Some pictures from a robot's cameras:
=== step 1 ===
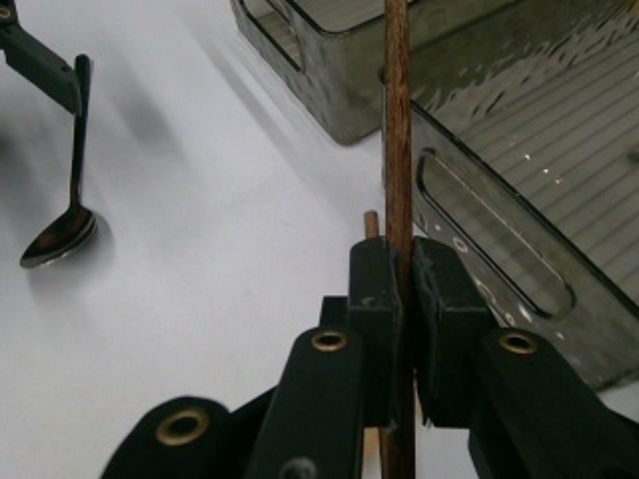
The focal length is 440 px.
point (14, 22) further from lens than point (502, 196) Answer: Yes
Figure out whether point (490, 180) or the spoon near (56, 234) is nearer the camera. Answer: Point (490, 180)
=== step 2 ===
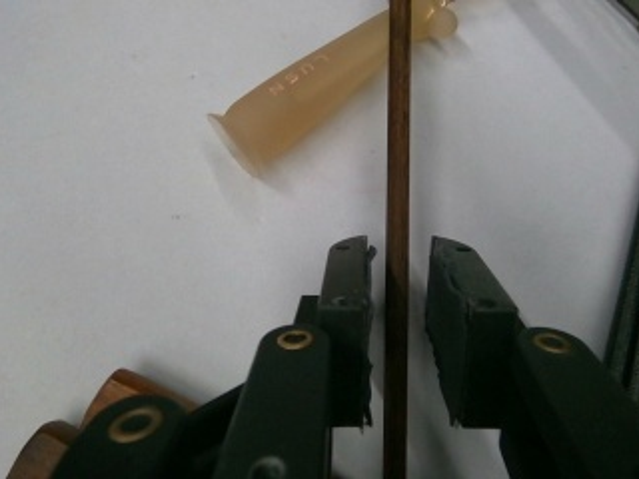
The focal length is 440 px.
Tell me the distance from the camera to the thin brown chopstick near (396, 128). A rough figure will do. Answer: 121 millimetres
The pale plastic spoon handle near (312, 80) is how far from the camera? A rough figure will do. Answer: 121 millimetres
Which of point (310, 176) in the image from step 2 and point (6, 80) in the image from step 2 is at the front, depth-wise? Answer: Point (310, 176) in the image from step 2
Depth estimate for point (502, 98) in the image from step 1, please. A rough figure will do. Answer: 256 millimetres
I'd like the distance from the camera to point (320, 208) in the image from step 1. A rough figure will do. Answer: 242 millimetres
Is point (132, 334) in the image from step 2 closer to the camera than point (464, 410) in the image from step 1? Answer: No
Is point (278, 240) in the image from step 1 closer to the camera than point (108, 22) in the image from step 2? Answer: No
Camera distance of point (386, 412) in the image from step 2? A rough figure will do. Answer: 101 millimetres
